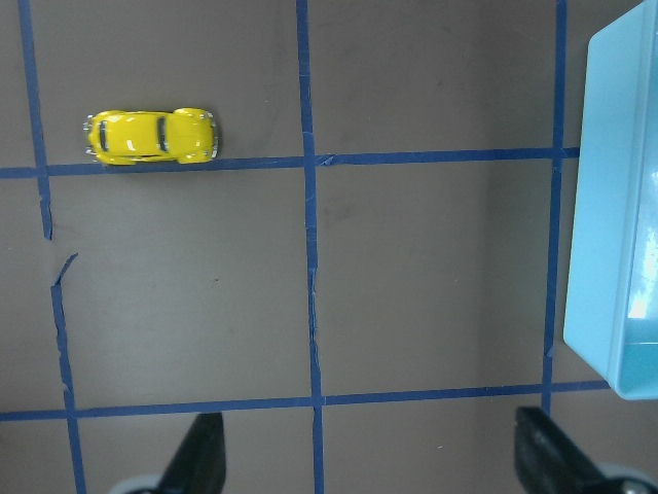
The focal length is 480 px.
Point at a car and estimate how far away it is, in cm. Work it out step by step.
Pixel: (121, 138)
Endpoints: (87, 138), (218, 134)
Apparent size = sqrt((218 - 87)^2 + (138 - 134)^2) = 131 px
True size: about 11.6 cm
Depth = focal length * true size / apparent size = 480 * 11.6 / 131 = 42.5 cm
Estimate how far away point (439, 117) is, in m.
0.45
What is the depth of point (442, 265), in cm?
47.0
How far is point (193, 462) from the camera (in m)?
0.12
